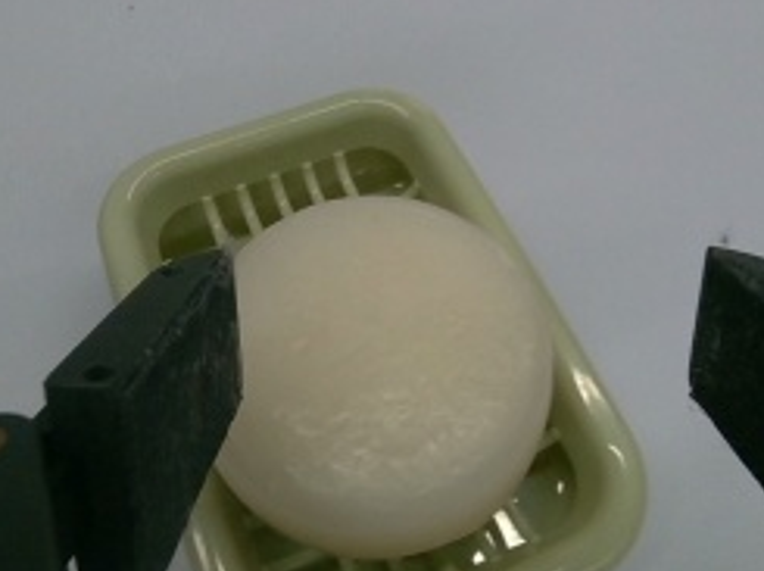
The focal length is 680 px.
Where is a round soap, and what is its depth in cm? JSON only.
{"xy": [378, 447], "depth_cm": 11.1}
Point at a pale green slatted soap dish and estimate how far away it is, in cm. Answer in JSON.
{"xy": [357, 145], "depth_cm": 17.3}
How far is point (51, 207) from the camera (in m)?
0.186
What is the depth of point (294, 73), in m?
0.214
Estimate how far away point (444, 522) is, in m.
0.112
